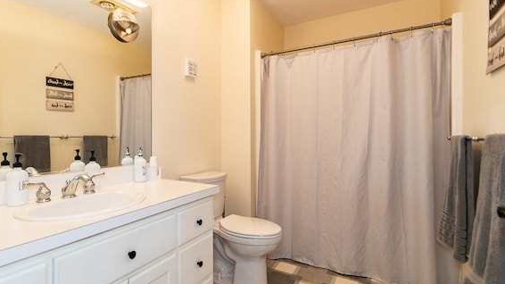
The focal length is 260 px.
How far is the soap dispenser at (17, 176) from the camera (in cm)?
109.7
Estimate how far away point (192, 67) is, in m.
2.074
